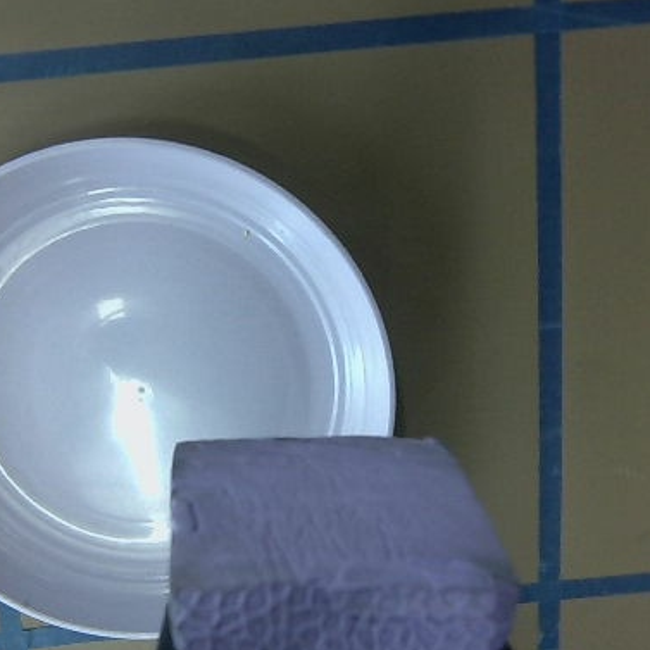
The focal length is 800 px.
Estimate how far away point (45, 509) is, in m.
0.334
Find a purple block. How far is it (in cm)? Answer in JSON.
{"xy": [342, 609], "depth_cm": 12.4}
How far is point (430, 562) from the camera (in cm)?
12.9
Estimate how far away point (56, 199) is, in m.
0.291
